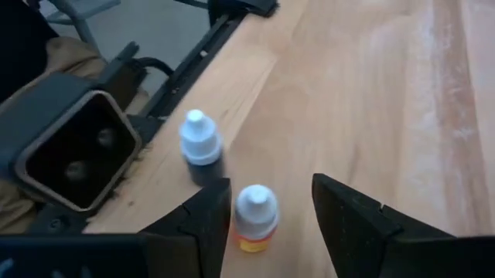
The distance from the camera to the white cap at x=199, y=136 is one hundred millimetres.
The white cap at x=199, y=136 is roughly seventeen millimetres across.
